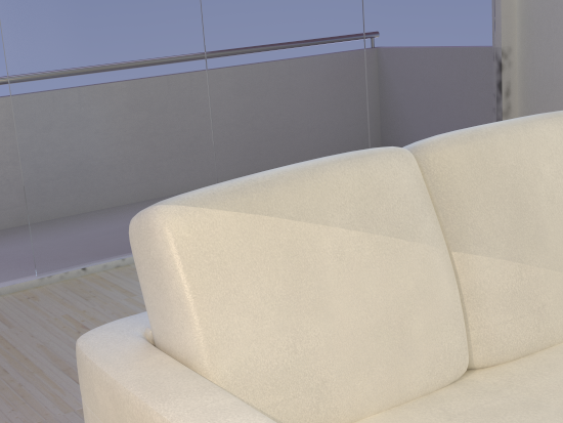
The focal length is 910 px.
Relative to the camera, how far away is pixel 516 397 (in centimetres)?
181

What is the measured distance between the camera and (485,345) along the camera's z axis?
196 cm

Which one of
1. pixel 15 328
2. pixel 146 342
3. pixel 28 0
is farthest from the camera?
pixel 28 0

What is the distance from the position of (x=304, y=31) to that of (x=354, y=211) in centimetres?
308

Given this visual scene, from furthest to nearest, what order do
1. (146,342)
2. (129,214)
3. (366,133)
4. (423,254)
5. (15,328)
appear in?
(366,133) → (129,214) → (15,328) → (423,254) → (146,342)

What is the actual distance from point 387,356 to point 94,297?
231 cm

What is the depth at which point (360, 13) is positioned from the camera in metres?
4.93

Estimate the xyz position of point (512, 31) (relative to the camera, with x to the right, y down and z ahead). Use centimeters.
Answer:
(137, -107, 556)

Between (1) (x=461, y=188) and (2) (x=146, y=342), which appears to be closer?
(2) (x=146, y=342)

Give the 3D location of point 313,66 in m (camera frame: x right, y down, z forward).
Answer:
(0.17, -0.76, 4.81)

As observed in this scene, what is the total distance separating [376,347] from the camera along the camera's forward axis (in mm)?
1765

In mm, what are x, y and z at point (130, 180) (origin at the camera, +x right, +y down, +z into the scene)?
(-721, -147, 4297)

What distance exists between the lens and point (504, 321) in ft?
6.47

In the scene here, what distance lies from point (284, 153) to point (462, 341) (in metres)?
2.94

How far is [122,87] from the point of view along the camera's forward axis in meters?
4.20

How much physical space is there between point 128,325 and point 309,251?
0.39m

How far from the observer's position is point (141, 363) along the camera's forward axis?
160cm

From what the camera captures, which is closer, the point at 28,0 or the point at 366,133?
the point at 28,0

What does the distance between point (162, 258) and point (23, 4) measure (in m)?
2.61

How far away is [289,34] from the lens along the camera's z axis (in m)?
4.69

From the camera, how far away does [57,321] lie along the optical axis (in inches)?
141

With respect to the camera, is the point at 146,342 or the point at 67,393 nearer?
the point at 146,342

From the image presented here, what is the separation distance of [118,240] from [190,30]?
1.07 meters
